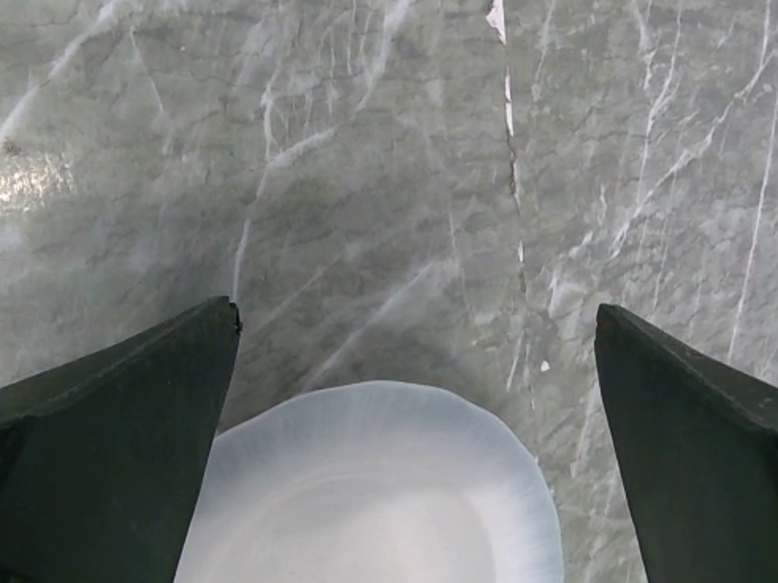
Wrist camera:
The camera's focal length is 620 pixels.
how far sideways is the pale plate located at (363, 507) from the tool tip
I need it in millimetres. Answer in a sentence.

In the left-right direction, the pale plate located at (363, 507) is displaced from the claw by 24 millimetres left.

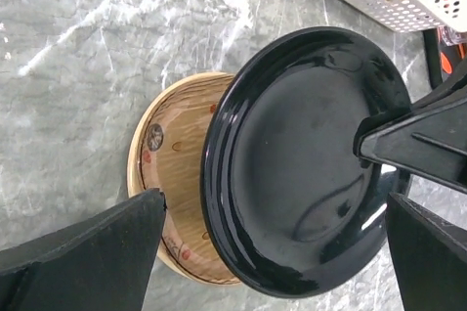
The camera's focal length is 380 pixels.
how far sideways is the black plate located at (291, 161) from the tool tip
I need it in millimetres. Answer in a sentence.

In the left-right direction, the black plate located at (291, 161) is displaced from the claw by 6 millimetres right.

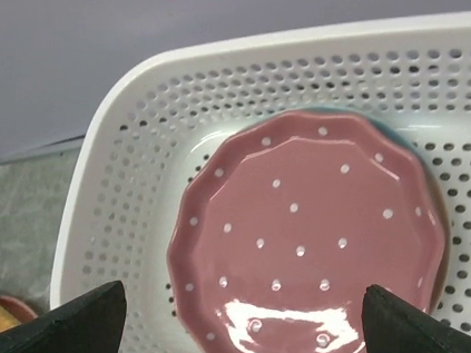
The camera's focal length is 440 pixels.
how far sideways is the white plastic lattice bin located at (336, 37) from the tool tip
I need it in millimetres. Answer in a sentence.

In the left-right direction, the white plastic lattice bin located at (336, 37) is displaced from the claw by 52 millimetres right.

